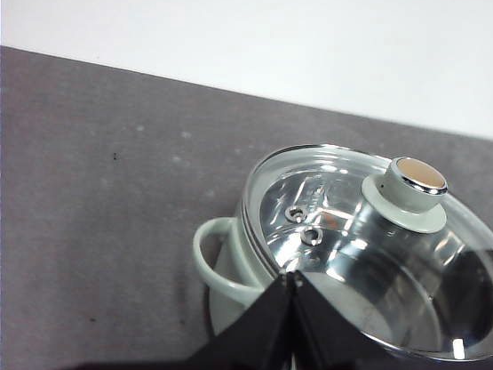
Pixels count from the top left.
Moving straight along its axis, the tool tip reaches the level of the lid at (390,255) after 249 mm.
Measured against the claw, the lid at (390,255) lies right.
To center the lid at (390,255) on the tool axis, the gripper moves 101 mm to the right and 122 mm down.
